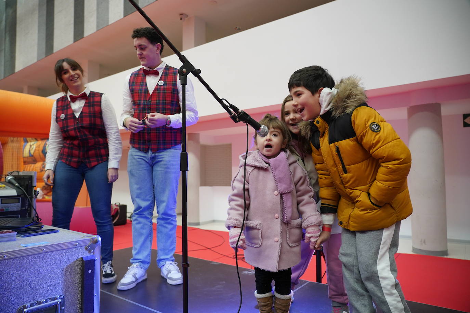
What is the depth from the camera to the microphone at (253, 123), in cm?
103.1
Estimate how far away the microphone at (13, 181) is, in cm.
138.4
